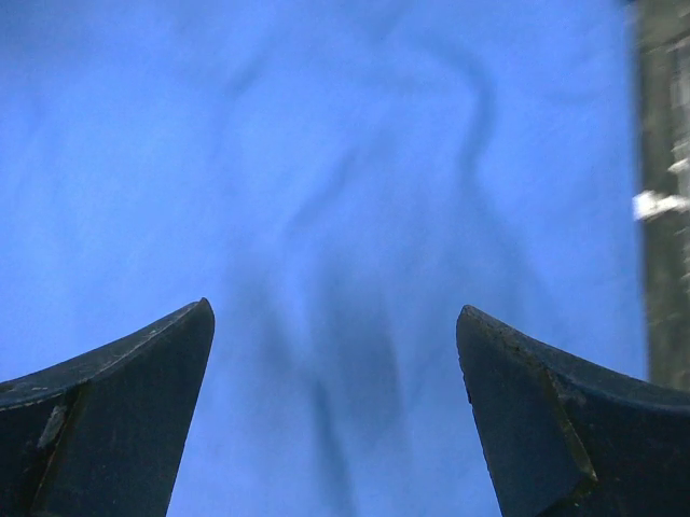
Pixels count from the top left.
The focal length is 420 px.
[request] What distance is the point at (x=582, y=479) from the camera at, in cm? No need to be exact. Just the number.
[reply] 7
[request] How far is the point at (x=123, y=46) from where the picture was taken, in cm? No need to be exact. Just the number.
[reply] 20
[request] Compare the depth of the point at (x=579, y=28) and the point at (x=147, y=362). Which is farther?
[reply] point at (x=579, y=28)
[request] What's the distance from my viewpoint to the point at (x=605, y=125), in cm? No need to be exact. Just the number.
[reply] 22
